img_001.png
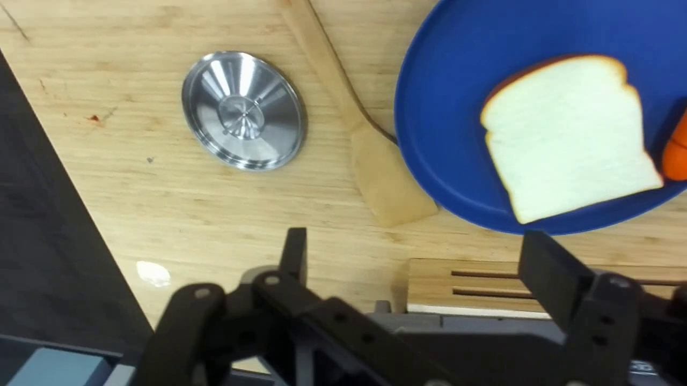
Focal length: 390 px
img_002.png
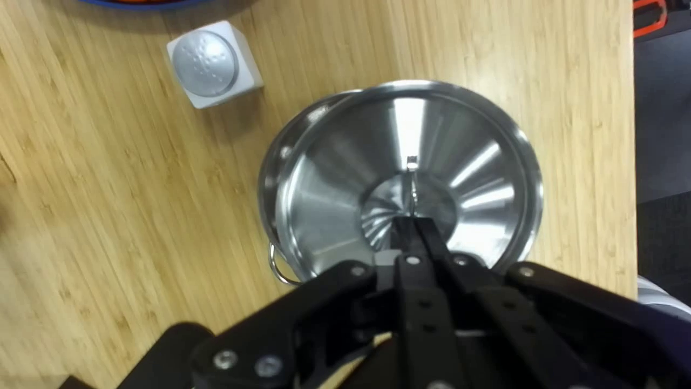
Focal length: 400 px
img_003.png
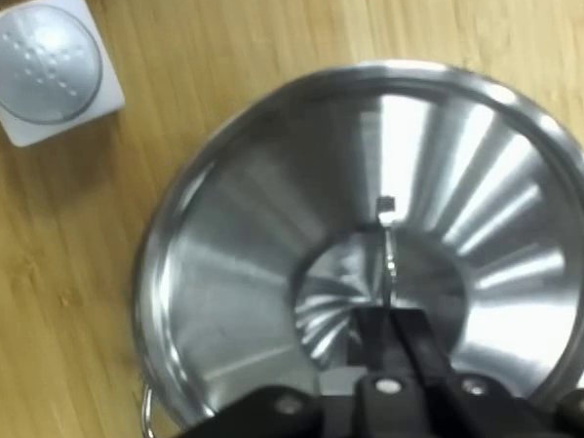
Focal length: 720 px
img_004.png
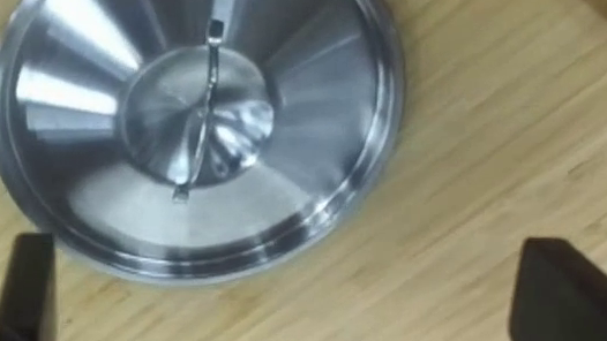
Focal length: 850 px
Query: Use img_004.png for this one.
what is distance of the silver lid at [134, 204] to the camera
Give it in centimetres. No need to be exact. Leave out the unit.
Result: 25
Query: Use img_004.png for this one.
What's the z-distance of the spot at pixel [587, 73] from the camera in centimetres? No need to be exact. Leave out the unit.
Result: 27
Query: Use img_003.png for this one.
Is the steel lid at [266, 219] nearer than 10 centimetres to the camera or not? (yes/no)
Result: No.
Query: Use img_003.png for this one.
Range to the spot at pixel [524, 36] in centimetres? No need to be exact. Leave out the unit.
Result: 29
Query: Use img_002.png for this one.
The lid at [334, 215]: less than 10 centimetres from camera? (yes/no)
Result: No.
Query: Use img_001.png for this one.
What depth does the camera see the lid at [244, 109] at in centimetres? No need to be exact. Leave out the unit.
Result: 36
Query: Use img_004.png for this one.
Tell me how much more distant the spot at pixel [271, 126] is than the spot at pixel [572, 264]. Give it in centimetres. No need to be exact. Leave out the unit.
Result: 9
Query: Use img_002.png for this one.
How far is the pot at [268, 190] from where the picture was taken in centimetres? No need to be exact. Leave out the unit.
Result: 22
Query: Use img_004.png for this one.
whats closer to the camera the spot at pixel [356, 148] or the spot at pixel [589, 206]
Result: spot at pixel [356, 148]
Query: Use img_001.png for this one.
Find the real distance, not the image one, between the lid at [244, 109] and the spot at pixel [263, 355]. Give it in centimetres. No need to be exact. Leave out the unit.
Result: 29
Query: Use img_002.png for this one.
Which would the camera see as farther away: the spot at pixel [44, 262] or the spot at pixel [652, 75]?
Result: spot at pixel [652, 75]
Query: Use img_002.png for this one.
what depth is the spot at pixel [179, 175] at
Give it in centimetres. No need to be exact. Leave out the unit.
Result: 28
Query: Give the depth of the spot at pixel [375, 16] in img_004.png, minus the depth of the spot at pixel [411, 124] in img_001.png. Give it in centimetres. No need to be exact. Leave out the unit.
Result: -10
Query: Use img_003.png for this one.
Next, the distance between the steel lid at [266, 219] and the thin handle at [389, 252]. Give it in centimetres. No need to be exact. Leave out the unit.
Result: 3
